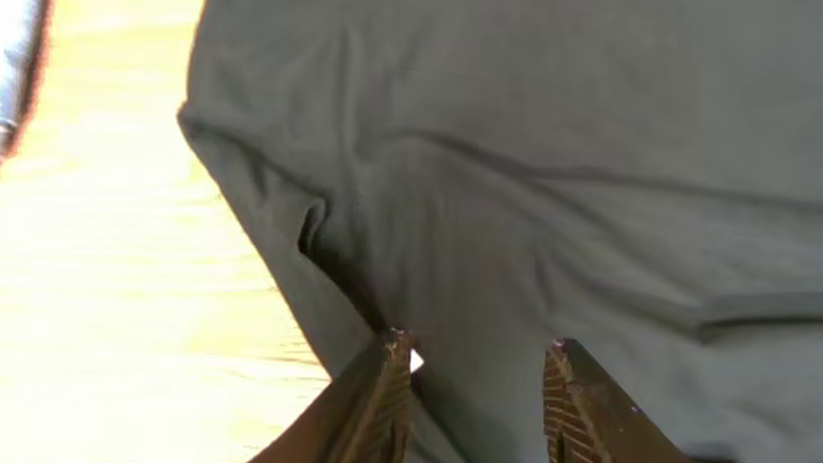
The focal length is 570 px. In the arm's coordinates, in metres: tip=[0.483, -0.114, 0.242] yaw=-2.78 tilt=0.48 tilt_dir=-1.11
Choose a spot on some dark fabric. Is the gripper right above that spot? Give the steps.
Dark fabric: at (650, 135)
Going straight down, the gripper lands at: (500, 224)
Offset right in the image ≈ 0.088 m
Offset up in the image ≈ 0.053 m
Image right, in the arm's axes = (cos(yaw), sin(yaw)) = (cos(-2.78), sin(-2.78)) = (-0.935, -0.354)
Image up, in the arm's axes = (-sin(yaw), cos(yaw)) = (0.354, -0.935)
Move = offset right × image right + offset up × image up = 0.088 × (-0.935, -0.354) + 0.053 × (0.354, -0.935) = (-0.064, -0.081) m
Goal = tip + move = (0.483, -0.114) + (-0.064, -0.081) = (0.419, -0.195) m
Length of the move = √((-0.064)² + (-0.081)²) = 0.103 m
Lined up (within 0.02 m)? 0.103 ≥ 0.02, so no
